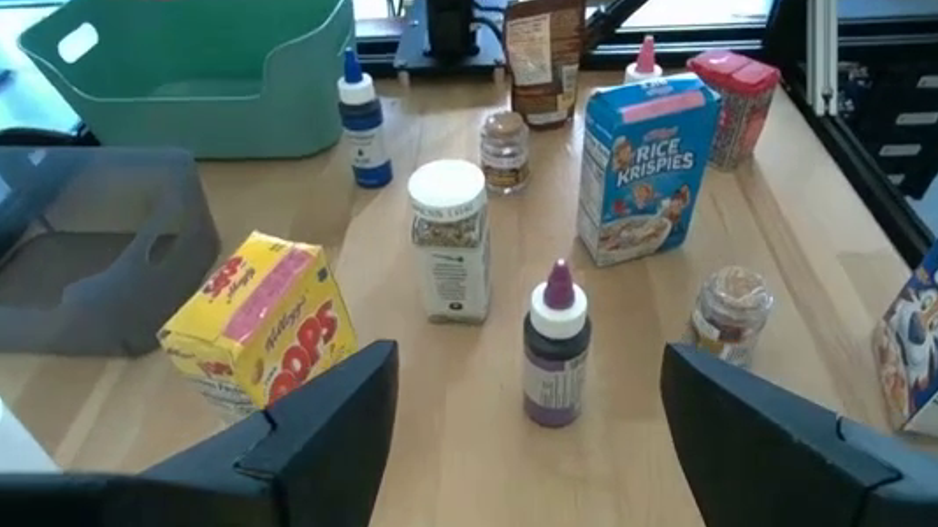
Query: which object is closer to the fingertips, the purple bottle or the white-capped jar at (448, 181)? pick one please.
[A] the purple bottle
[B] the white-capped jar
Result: [A]
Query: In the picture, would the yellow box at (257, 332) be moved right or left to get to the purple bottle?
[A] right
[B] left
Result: [A]
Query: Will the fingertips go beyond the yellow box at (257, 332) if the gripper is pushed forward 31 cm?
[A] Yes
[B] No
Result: [A]
